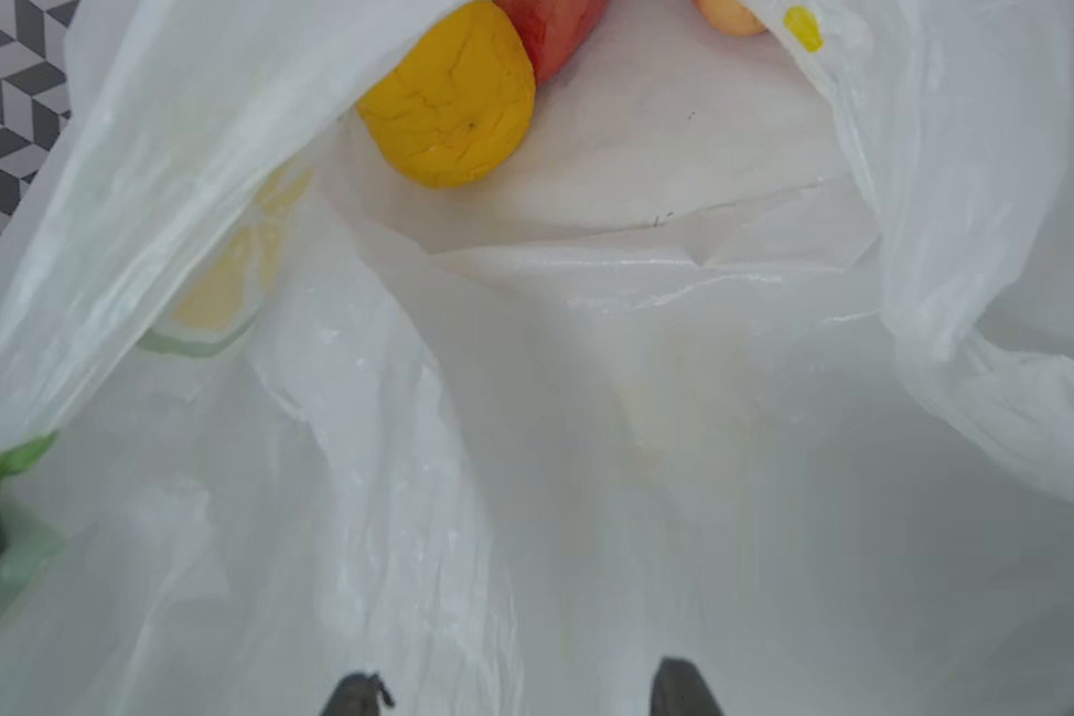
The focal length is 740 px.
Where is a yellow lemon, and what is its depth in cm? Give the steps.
Location: (444, 115)
Opposite edges: (394, 167), (520, 41)
Span in pixels = √((520 − 394)² + (167 − 41)²) = 178 px
Actual span ≈ 6.4 cm
Distance from the camera = focal length × actual span ÷ span in pixels = 740 × 6.4 ÷ 178 = 26.6 cm
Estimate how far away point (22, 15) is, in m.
0.47
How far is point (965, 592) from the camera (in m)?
0.17
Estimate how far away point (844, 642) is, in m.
0.18
